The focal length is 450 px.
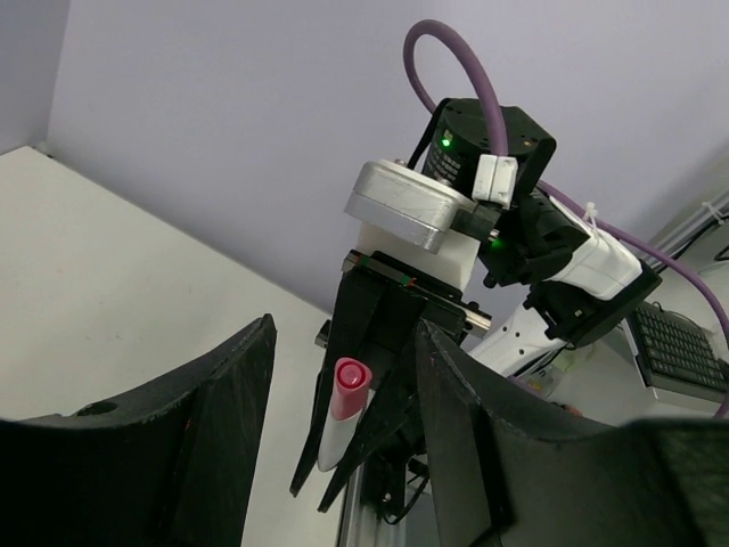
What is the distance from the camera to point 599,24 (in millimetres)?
628

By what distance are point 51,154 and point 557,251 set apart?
2.916 ft

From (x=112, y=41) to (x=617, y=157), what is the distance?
2.729 feet

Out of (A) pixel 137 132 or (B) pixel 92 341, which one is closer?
(B) pixel 92 341

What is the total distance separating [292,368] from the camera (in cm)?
73.2

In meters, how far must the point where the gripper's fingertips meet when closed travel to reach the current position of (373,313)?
0.068

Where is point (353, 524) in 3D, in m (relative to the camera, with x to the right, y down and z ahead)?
(-0.012, 0.332, 0.592)

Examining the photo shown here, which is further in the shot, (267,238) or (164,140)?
(267,238)

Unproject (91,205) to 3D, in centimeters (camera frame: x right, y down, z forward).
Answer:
(-45.4, -11.8, 74.0)

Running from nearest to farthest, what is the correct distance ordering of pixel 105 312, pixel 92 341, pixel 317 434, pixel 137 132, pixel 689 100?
pixel 317 434 < pixel 92 341 < pixel 105 312 < pixel 689 100 < pixel 137 132

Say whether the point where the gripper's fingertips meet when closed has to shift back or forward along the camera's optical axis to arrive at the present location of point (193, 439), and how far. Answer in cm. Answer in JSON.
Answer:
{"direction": "back", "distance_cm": 7.0}

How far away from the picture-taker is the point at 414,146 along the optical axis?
2.426ft

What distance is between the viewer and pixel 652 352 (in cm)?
69.1

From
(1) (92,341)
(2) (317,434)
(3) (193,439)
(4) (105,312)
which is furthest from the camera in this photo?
(4) (105,312)

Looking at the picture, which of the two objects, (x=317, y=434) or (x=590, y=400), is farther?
(x=590, y=400)

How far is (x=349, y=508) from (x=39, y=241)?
0.581 meters

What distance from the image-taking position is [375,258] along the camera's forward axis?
0.752 feet

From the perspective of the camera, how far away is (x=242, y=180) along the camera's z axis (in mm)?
801

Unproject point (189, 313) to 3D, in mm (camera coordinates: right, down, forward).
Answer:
(-271, 59, 695)

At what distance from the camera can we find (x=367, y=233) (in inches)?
8.88

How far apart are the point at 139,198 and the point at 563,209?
0.763 meters

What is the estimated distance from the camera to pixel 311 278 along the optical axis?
902 mm

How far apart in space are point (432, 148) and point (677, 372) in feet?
2.283

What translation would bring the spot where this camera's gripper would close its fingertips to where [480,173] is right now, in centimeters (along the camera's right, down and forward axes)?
(5.4, -5.9, 3.2)

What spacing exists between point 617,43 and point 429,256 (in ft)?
2.064

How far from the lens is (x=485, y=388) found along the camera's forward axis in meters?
0.089

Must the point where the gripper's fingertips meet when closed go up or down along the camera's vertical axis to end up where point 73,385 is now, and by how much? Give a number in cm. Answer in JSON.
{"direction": "down", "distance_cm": 11.2}
